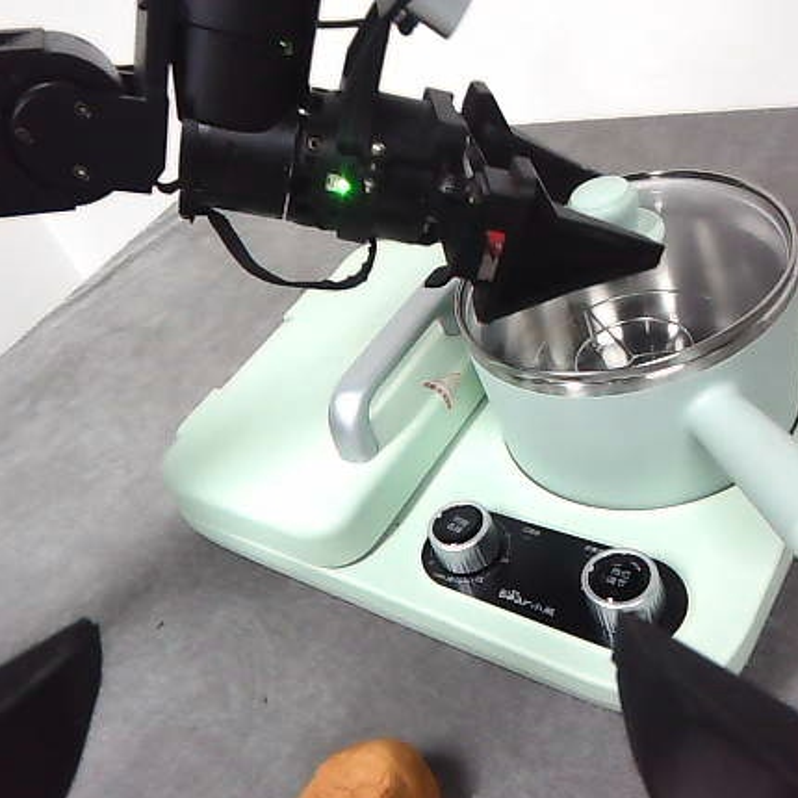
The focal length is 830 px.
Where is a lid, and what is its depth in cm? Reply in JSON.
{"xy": [746, 258], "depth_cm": 38.3}
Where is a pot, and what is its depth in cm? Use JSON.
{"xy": [644, 390], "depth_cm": 35.2}
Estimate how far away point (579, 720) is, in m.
0.406
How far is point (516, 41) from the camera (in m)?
0.808
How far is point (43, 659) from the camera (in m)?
0.106
